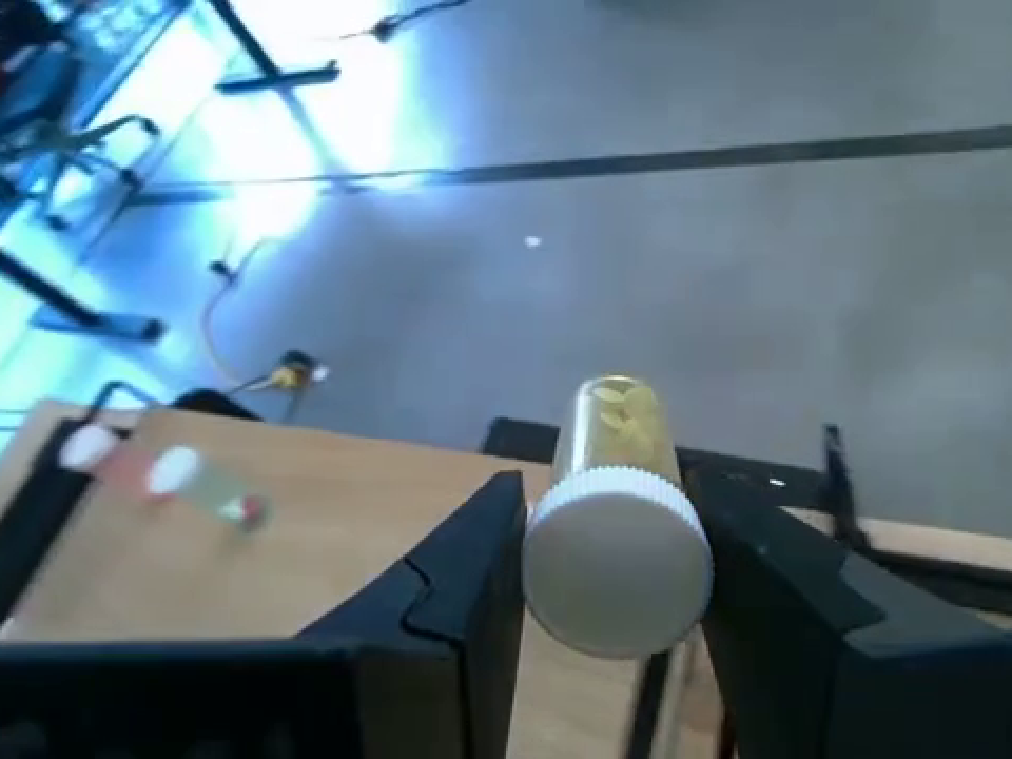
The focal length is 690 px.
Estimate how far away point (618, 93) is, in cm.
208.5
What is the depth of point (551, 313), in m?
1.715
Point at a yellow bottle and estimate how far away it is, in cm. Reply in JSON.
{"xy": [616, 517], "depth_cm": 8.5}
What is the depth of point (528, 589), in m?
0.088
